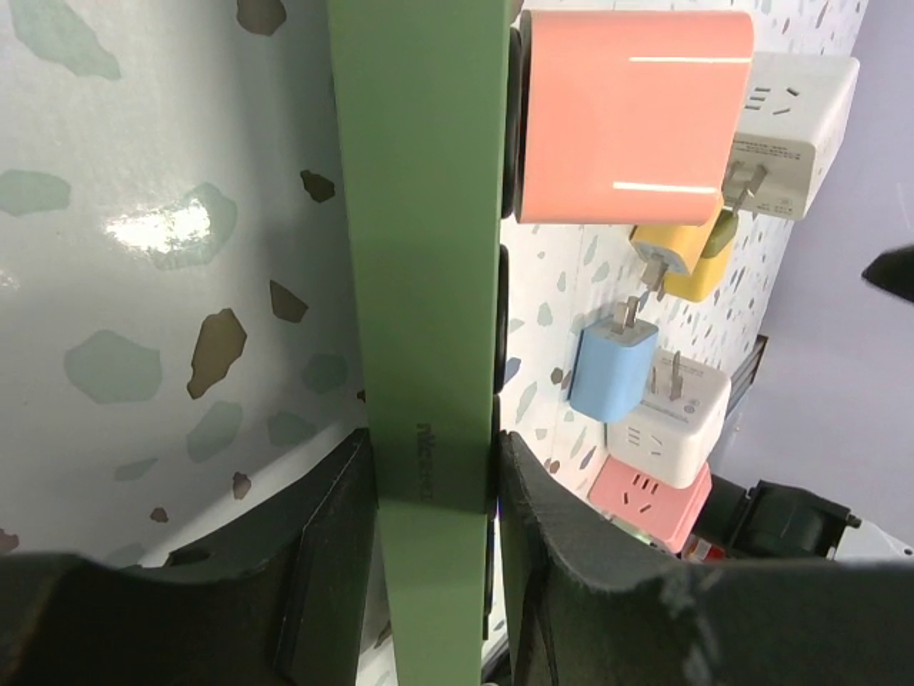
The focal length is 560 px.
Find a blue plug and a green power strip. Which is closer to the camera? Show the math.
Blue plug: pixel (617, 343), depth ≈ 26.1 cm
Green power strip: pixel (420, 65), depth ≈ 8.7 cm
Depths: 8.7 < 26.1
Closer: green power strip
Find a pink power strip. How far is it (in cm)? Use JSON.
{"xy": [664, 510], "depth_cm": 35.8}
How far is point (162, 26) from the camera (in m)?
0.09
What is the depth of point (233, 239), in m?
0.12
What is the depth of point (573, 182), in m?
0.11
